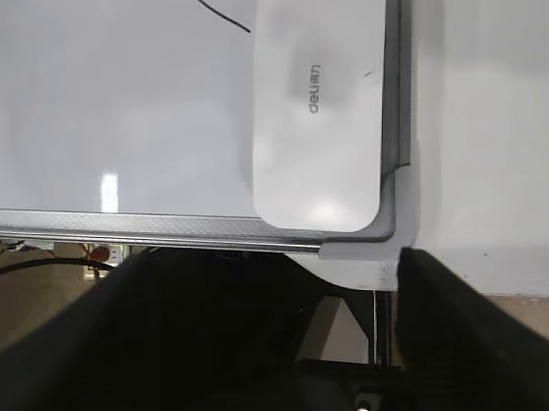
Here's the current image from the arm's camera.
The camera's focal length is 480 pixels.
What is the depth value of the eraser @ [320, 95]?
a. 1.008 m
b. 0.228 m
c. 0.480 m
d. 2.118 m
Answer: b
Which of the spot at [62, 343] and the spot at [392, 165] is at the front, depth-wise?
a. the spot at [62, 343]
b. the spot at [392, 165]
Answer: a
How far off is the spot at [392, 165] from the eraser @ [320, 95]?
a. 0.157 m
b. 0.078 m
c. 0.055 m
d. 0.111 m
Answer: c
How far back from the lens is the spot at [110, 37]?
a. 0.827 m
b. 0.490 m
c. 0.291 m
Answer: c
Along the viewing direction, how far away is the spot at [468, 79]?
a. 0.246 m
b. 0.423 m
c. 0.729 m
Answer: a
